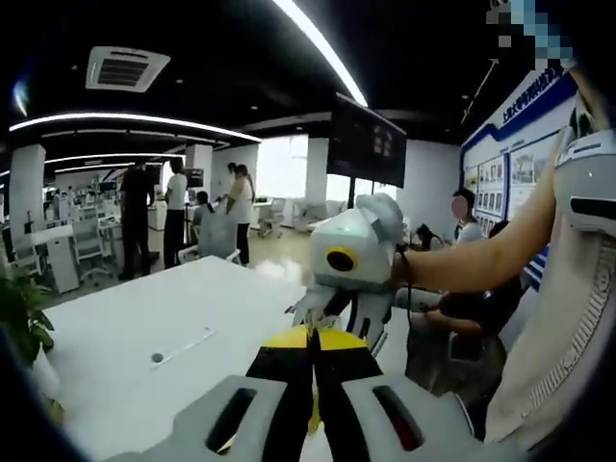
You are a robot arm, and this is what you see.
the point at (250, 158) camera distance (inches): 220
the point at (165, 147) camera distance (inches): 190
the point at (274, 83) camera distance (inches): 103
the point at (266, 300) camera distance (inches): 31
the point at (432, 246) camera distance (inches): 93
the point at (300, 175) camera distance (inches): 205
